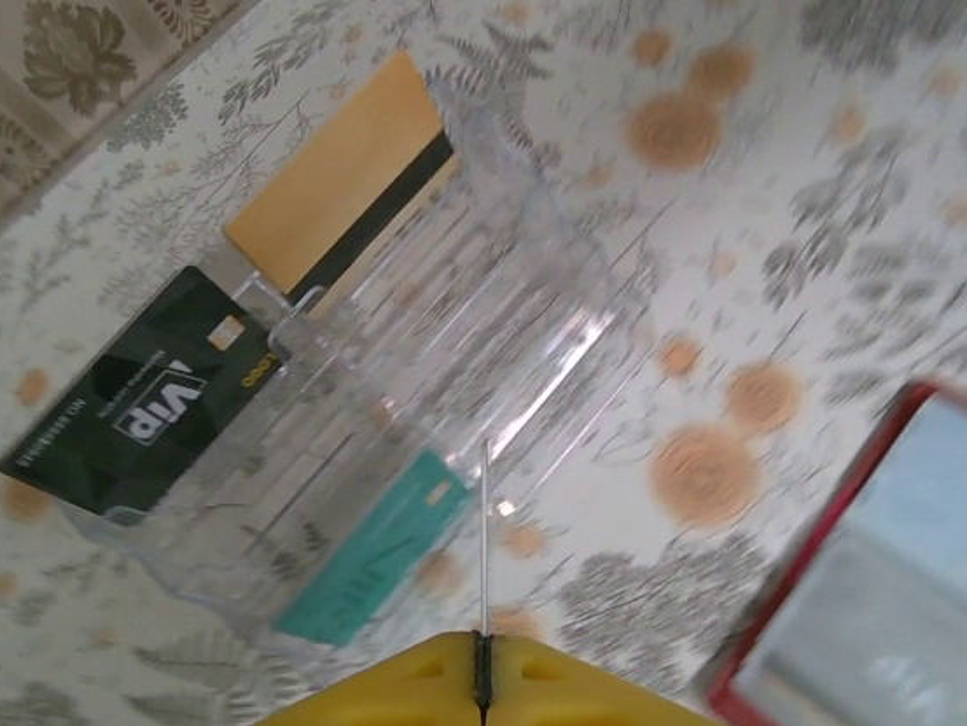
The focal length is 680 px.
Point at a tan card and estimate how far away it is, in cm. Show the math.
Location: (341, 165)
Endpoints: (266, 279), (434, 103)
Size in the image = √((434 - 266)² + (279 - 103)²) = 243 px
Actual size ≈ 8.7 cm
Distance = focal length · actual size / size in the image = 680 · 8.7 / 243 = 24.3 cm
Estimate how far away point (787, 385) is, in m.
0.282
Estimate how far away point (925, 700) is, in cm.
22.9
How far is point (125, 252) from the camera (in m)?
0.383
